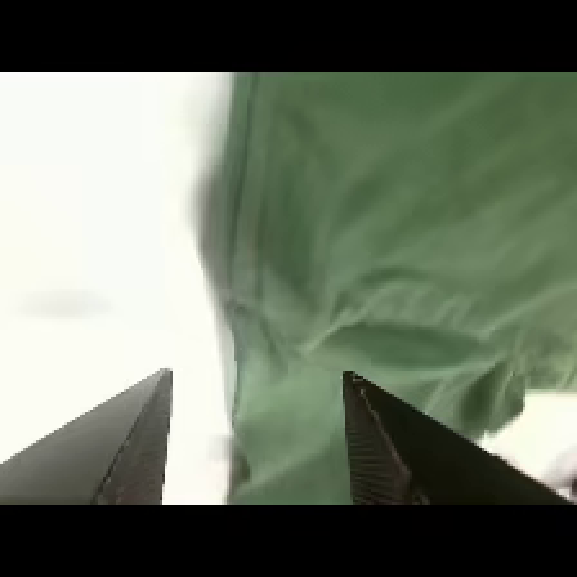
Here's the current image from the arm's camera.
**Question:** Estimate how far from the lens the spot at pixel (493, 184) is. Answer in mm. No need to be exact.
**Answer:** It's 221 millimeters away.

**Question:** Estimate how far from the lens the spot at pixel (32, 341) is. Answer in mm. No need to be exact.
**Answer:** It's 168 millimeters away.

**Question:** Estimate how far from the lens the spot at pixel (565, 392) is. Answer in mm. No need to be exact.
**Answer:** It's 455 millimeters away.

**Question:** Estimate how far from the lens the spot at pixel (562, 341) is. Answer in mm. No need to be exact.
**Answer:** It's 375 millimeters away.

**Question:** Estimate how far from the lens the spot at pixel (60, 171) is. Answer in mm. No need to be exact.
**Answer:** It's 136 millimeters away.

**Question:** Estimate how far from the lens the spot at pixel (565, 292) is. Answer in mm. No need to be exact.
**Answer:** It's 324 millimeters away.

